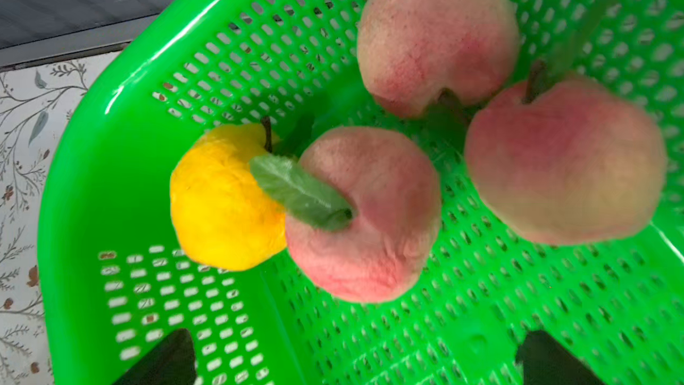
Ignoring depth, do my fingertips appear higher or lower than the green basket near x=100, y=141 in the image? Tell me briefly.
In the image, the fingertips appear lower than the green basket near x=100, y=141.
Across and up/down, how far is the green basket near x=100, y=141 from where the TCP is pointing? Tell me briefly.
Translate 4.6 in left and 0.7 in up.
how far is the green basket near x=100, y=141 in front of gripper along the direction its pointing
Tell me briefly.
3.2 in ahead.
